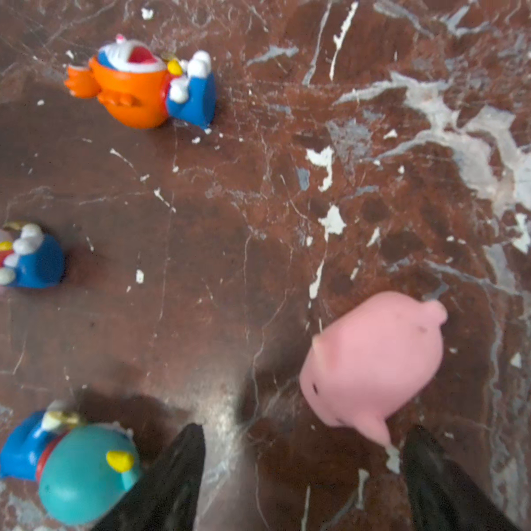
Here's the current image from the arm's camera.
**Nudging the teal figurine @ [83, 474] sideways with fingers on its right side in the camera's view: away from the gripper or toward the gripper?**
away from the gripper

**If you cut the picture in two and binned the half without the teal figurine @ [83, 474], which half, right or left, did you bin?**
right

**Suppose you tipped the photo onto its side so its top edge faced right. Which of the teal figurine @ [83, 474] or the orange figurine @ [139, 87] would sit nearer the right edge?**
the orange figurine

**Suppose a fan blew on the orange figurine @ [139, 87] from the side that faces away from the centre of the picture. Which way would it get pushed, left or right?**
right

